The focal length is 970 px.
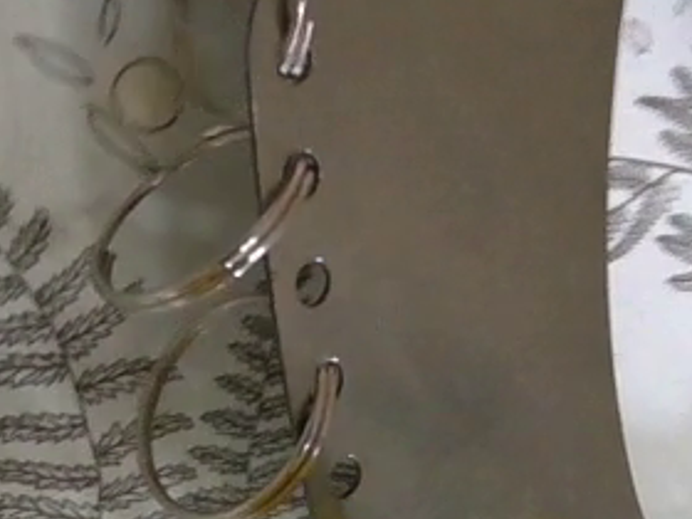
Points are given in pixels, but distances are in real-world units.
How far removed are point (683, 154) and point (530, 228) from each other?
0.114ft

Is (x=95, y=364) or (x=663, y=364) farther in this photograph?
(x=663, y=364)

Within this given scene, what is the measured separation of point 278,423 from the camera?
0.114m

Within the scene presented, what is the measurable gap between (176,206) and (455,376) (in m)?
0.041

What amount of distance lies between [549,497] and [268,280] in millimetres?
61

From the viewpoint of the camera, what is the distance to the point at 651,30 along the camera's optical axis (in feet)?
0.440

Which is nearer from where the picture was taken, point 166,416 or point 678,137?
point 166,416

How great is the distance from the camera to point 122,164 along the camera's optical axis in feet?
0.314

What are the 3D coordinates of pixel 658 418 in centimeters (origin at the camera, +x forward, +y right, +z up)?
(15.5, 5.0, -2.6)

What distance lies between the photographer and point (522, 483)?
0.131 meters

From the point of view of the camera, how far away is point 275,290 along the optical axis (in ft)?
0.327

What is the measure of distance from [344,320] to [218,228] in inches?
0.66

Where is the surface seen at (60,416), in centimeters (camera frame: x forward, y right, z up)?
(9.8, -2.9, -1.6)

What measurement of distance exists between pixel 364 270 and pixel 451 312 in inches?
0.62

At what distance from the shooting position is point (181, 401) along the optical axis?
0.346 feet

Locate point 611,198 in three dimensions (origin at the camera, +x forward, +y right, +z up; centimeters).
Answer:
(13.7, 3.8, 0.9)

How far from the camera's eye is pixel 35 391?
0.096 meters

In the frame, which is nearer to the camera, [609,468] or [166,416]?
[166,416]

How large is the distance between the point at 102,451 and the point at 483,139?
0.056m

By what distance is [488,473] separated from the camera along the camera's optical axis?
0.412 feet

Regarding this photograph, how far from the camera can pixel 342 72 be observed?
0.101 m
